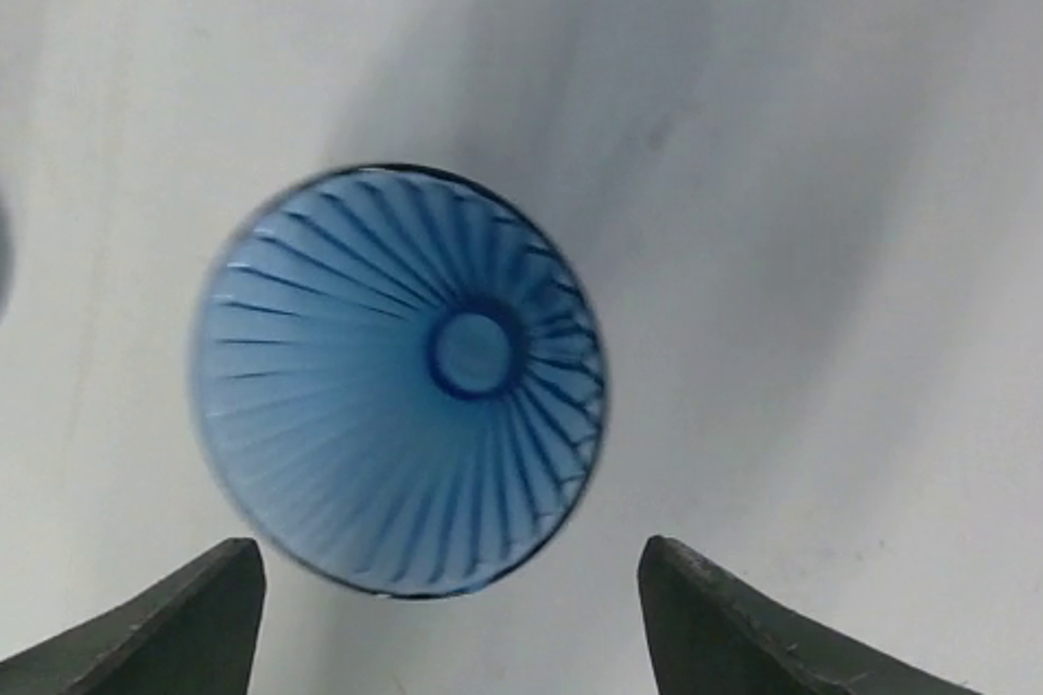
**How wide is the small blue ribbed cone dripper where the fingers would close on it?**
approximately 9.2 centimeters

